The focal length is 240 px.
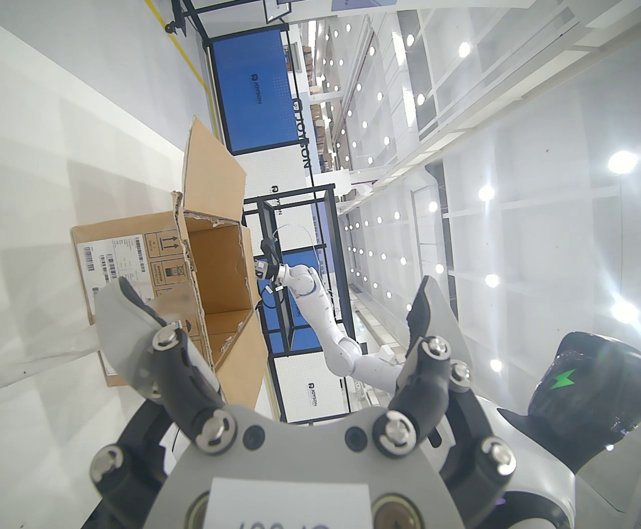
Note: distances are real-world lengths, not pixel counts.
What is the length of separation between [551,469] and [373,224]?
21.956 feet

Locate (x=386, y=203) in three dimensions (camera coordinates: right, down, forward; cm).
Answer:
(210.1, -172.6, 626.2)

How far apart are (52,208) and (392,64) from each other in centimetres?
595.3

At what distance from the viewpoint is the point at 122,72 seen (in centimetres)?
137.2

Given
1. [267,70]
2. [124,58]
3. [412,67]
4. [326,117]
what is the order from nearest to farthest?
[124,58]
[267,70]
[412,67]
[326,117]

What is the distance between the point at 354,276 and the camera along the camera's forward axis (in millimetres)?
7002

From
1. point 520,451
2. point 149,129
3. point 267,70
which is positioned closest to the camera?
point 520,451

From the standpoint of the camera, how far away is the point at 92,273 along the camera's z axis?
31.5cm

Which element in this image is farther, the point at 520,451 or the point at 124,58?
the point at 124,58

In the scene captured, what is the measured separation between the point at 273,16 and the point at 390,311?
6.167 m

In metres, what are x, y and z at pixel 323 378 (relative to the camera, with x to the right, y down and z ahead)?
(0.232, 1.507, 3.266)

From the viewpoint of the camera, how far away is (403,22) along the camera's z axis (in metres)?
3.888

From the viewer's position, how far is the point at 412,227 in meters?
5.581

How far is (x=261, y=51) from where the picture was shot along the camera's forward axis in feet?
9.785

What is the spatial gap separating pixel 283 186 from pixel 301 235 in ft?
2.240

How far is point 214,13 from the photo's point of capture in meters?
2.575

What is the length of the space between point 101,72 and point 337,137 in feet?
18.555

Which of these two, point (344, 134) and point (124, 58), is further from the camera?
point (344, 134)

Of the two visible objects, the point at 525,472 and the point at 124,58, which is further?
the point at 124,58

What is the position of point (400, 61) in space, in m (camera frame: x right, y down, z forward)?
(1.761, -3.883, 4.267)

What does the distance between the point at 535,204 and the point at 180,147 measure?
15.955ft

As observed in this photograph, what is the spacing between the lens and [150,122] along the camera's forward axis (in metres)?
1.642

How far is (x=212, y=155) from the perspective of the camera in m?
0.367
